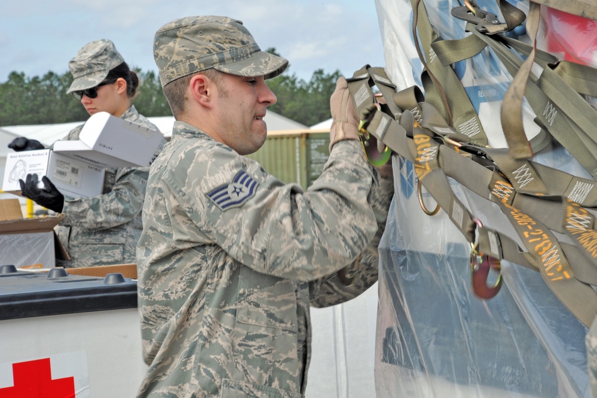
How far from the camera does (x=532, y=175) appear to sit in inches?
44.1

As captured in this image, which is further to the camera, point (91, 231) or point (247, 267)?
point (91, 231)

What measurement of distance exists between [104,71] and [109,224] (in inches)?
32.0

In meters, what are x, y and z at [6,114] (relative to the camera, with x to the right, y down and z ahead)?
(-15.15, -4.38, 34.94)

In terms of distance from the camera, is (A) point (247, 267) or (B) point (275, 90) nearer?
(A) point (247, 267)

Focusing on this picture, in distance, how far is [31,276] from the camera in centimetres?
242

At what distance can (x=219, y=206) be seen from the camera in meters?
1.38

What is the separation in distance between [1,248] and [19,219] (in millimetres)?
225

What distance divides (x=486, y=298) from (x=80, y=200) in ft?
8.34

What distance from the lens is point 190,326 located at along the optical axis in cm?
149

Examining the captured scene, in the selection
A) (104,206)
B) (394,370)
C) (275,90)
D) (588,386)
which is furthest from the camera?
(275,90)

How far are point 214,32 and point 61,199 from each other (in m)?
2.13

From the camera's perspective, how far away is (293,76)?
36.6m

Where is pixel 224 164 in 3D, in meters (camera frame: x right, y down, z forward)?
(-0.16, -0.07, 1.42)

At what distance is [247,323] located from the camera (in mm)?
1457

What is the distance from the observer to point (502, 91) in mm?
1257

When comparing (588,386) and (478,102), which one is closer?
(588,386)

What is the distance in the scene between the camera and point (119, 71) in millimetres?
3594

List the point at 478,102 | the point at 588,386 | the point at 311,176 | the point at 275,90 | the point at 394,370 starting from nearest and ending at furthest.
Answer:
1. the point at 588,386
2. the point at 478,102
3. the point at 394,370
4. the point at 311,176
5. the point at 275,90

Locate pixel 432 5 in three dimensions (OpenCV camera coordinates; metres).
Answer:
(0.28, -0.40, 1.39)

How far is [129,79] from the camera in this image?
3658mm

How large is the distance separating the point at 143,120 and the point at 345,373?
5.70ft

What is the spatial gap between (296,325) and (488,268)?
0.48 meters
